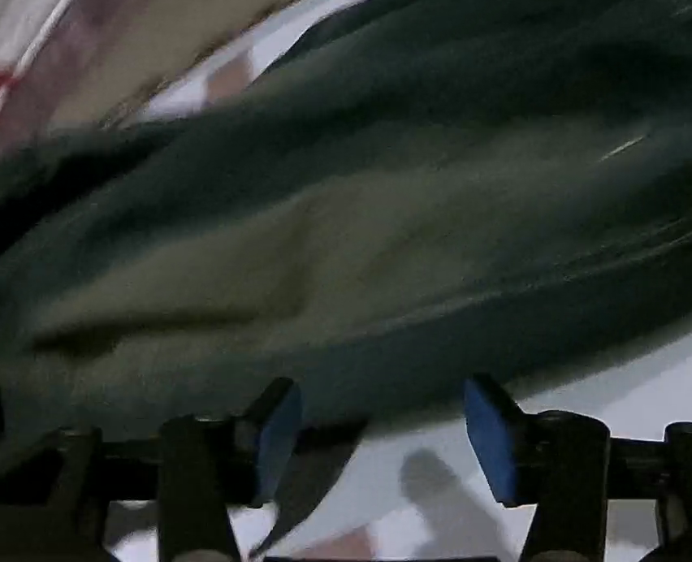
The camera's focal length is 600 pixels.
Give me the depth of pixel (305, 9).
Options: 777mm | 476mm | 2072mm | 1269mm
476mm
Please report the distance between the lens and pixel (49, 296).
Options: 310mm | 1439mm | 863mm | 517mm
310mm
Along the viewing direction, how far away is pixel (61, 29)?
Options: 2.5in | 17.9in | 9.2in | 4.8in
17.9in
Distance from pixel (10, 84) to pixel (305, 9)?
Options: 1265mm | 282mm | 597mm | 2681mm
282mm
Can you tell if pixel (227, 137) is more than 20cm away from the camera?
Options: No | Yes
Yes
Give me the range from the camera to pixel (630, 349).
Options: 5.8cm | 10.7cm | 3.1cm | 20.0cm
20.0cm
